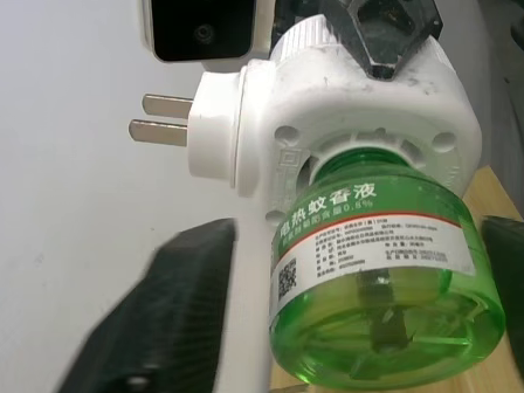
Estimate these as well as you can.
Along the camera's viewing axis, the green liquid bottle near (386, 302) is 0.076 meters out.
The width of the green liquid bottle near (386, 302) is 0.039 meters.
